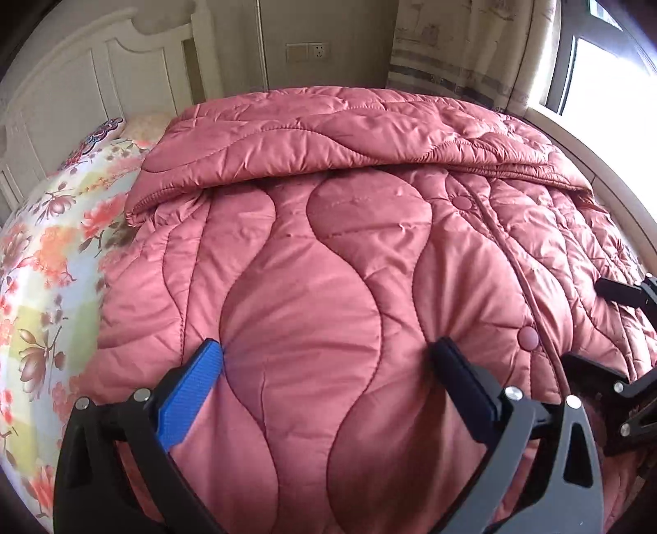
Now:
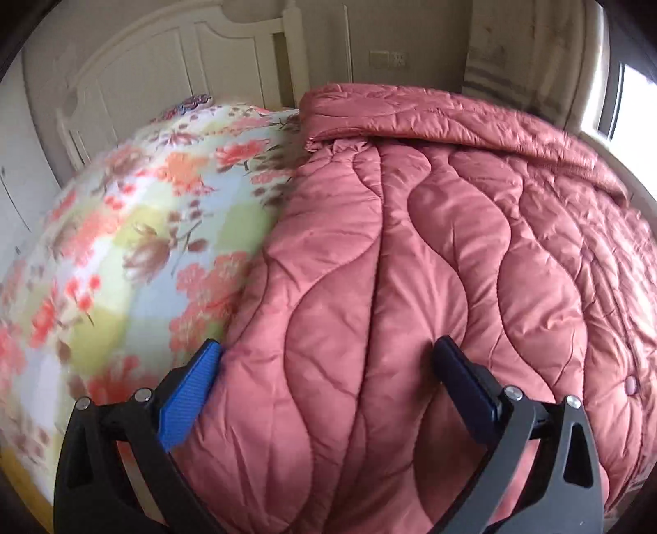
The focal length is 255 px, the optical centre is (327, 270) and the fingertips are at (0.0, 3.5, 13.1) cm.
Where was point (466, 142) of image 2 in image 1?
[338, 165]
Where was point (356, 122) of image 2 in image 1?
[171, 179]
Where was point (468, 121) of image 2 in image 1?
[343, 131]
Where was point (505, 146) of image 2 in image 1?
[406, 158]
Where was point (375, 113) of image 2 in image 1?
[202, 153]
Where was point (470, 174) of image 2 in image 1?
[332, 228]
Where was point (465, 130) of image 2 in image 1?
[336, 146]
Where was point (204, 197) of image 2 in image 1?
[65, 291]
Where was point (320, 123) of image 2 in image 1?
[141, 185]
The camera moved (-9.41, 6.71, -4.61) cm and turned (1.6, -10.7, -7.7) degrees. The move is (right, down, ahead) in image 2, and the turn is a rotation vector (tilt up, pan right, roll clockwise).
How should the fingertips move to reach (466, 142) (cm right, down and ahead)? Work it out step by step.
Same point in image 1: (338, 165)
Lens distortion: too large to triangulate
Depth by eye ≈ 20.5 cm
Right of the camera ≈ 14.1 cm
Down from the camera ≈ -13.0 cm
Offset = (right, down, depth) − fingertips = (14.1, -13.0, 20.5) − (0.0, 3.5, 13.1) = (14.1, -16.5, 7.4) cm
Would closing now pinch that exact spot? no
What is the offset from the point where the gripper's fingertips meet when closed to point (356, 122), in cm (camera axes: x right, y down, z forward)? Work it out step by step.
Same point in image 1: (171, 179)
Lens distortion: too large to triangulate
Depth by eye ≈ 20.7 cm
Right of the camera ≈ 2.7 cm
Down from the camera ≈ -13.8 cm
Offset = (right, down, depth) − fingertips = (2.7, -13.8, 20.7) − (0.0, 3.5, 13.1) = (2.7, -17.3, 7.6) cm
Would closing now pinch that exact spot? no
